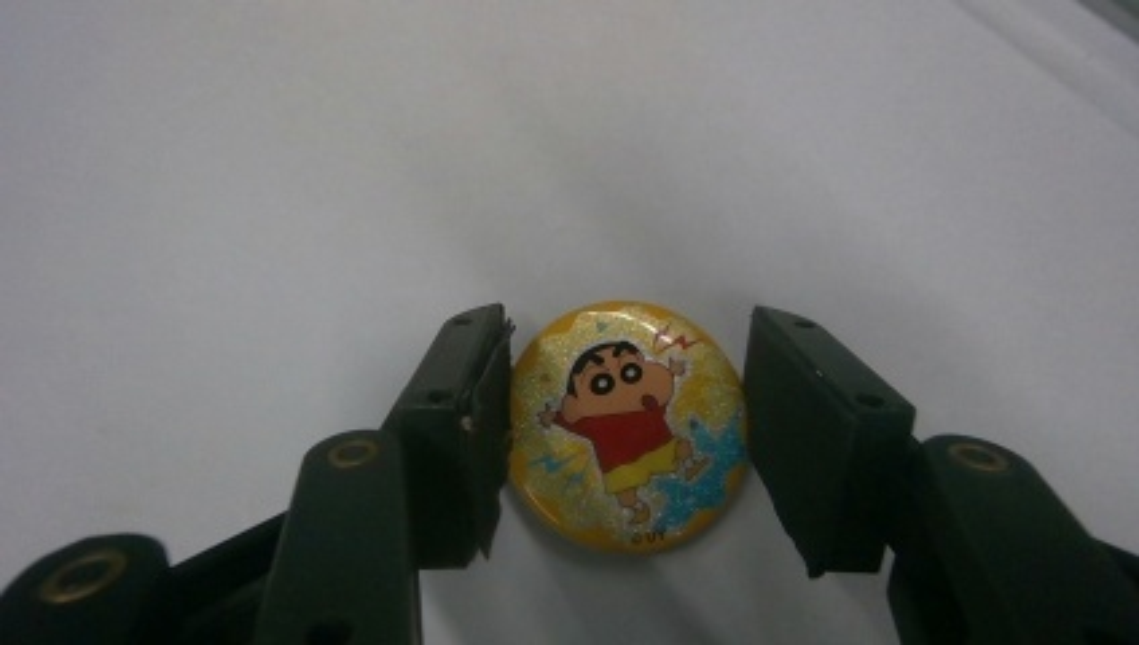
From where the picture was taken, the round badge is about 87 millimeters away.
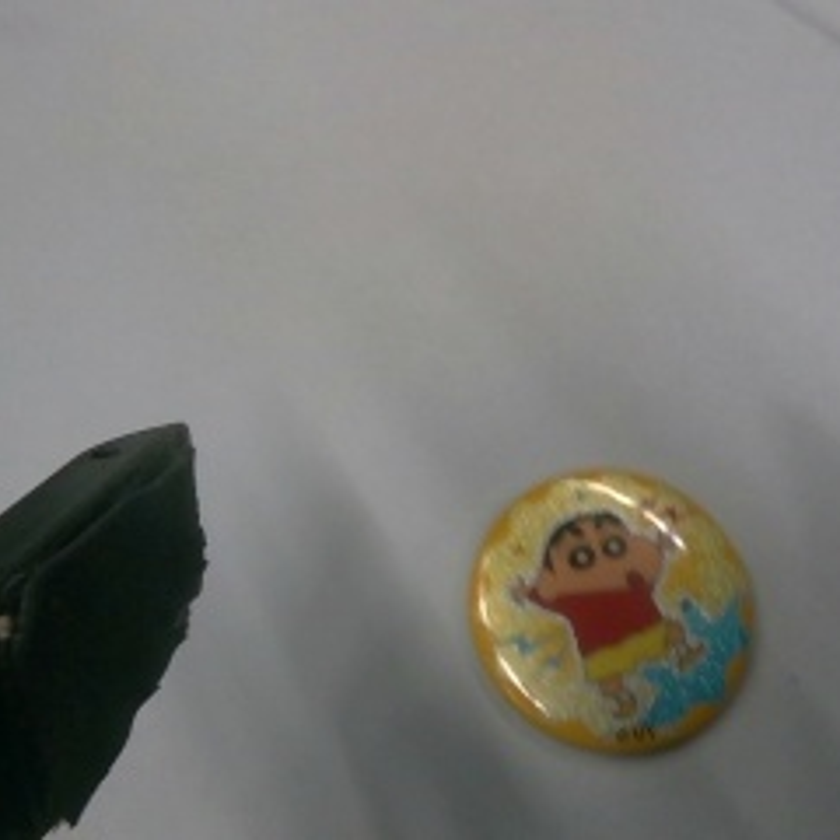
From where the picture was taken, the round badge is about 120 millimeters away.
